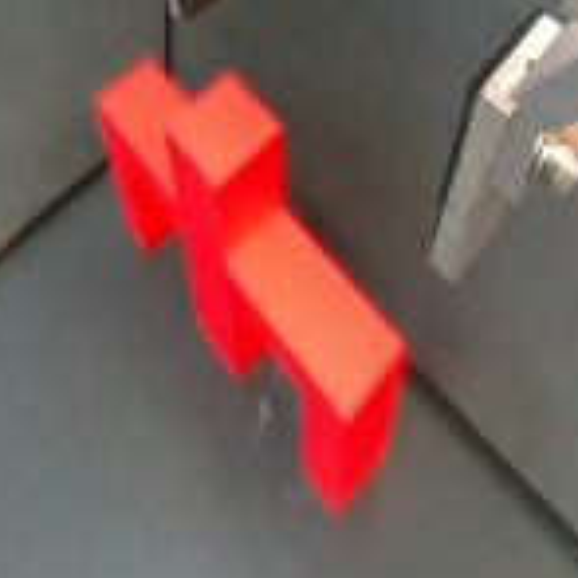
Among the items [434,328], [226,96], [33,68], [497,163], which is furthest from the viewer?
[33,68]

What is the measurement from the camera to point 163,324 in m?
0.297

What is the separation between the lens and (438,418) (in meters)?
0.275

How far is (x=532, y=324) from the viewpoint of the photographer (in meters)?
0.249

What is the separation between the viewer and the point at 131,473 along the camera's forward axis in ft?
0.872

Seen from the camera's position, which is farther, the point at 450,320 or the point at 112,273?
the point at 112,273

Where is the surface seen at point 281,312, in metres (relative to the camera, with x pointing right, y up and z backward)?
(-0.003, -0.006, -0.219)

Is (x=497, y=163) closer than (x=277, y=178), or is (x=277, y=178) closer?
(x=497, y=163)

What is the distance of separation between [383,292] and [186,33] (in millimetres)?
160

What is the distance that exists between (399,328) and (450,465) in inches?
1.90

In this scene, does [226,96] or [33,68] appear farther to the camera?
[33,68]

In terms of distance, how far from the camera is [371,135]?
283mm

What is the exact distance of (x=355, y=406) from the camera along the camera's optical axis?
8.03 inches

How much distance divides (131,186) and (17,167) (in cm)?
6.9

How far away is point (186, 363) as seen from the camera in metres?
0.288

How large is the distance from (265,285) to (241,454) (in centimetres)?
7.2

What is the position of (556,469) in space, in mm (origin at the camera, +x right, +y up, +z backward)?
(104, -53, -246)

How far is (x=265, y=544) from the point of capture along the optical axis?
0.831 feet

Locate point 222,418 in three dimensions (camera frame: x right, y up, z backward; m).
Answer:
(-0.029, -0.042, -0.276)

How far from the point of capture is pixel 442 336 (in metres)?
0.268

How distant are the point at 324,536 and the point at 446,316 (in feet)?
0.280

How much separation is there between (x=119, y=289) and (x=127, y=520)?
8.8 cm

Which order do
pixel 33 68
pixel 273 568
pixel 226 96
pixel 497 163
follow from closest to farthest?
pixel 497 163, pixel 226 96, pixel 273 568, pixel 33 68
